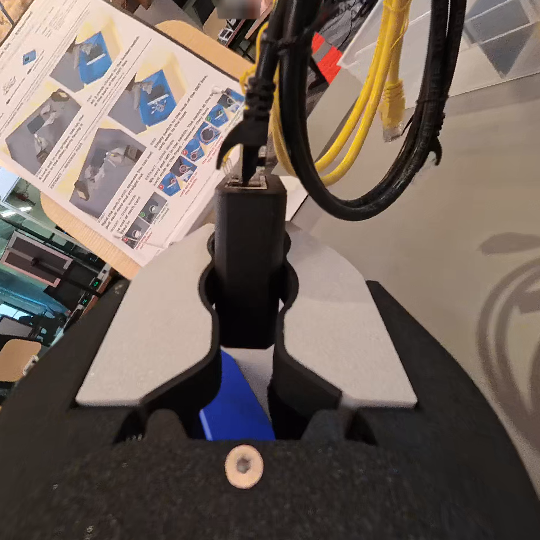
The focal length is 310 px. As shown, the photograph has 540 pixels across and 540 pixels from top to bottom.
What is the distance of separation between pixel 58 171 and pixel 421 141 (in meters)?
0.476

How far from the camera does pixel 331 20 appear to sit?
3.755 m

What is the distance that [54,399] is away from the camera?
6.1cm

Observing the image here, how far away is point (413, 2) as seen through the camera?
39.1 cm

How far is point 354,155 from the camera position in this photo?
0.154 metres

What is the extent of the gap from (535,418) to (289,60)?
0.681 ft

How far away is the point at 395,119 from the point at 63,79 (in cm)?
50.4

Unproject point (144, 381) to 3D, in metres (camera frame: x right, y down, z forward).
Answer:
(-0.027, 0.023, 0.066)

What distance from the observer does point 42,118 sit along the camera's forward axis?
1.390 feet

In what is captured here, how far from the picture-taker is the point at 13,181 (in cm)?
452.3

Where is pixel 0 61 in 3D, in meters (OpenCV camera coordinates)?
(-0.428, -0.332, 0.442)

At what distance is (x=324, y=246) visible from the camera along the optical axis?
0.110m

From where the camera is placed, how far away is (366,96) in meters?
0.134

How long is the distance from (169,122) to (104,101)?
0.343ft

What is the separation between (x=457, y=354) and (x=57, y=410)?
22.8 cm

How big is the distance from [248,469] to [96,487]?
23 millimetres

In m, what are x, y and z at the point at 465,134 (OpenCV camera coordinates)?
(0.187, -0.133, 0.306)

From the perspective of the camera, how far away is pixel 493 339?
0.206m
